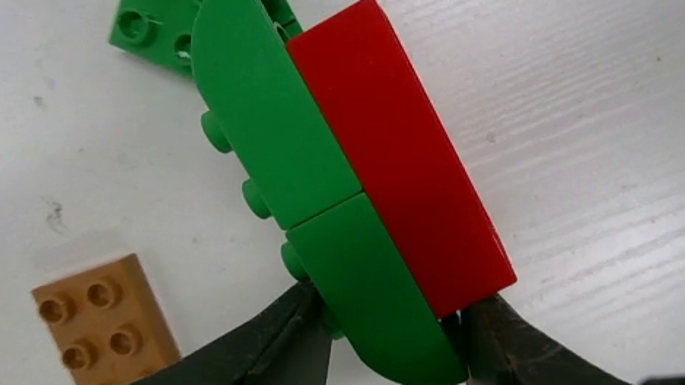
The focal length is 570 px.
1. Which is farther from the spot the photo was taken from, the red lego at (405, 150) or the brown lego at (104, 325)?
That would be the brown lego.
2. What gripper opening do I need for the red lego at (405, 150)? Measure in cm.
Close to 1.9 cm.
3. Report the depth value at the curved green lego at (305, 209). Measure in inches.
4.4 in, roughly.
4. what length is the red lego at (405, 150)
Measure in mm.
Best guess, 61 mm.
